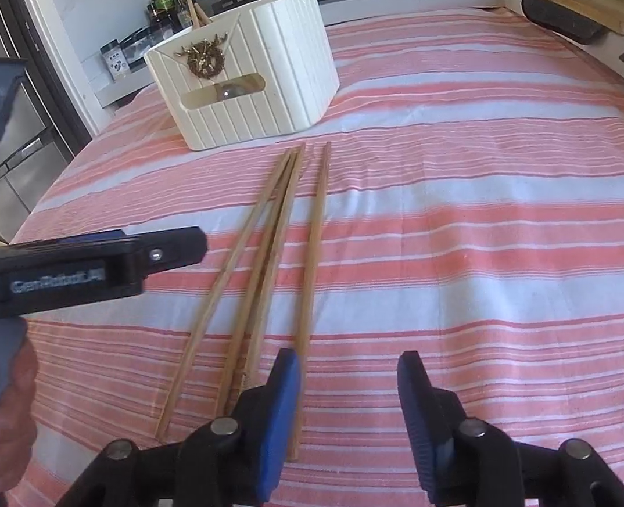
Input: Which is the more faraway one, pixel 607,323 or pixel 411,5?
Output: pixel 411,5
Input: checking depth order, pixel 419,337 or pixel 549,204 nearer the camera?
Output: pixel 419,337
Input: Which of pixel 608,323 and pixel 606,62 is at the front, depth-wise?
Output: pixel 608,323
